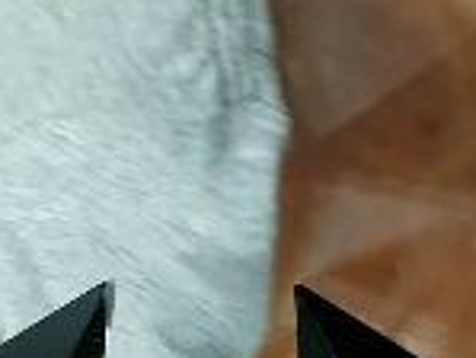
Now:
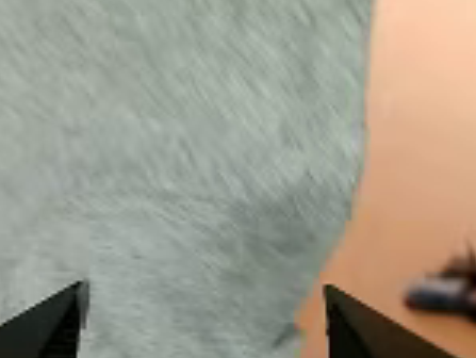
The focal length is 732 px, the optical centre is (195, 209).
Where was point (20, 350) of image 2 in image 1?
on the gripper
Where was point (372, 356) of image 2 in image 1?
on the gripper
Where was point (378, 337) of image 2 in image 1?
on the gripper
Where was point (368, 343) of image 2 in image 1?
on the gripper
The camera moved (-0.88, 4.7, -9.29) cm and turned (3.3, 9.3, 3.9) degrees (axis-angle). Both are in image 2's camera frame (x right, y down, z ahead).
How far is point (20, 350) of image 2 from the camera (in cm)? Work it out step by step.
Same point in image 1: it moves with the camera, so can't triangulate
Estimated depth: about 15.0 cm
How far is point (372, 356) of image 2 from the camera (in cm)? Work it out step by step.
Same point in image 1: it moves with the camera, so can't triangulate
Estimated depth: about 15.7 cm
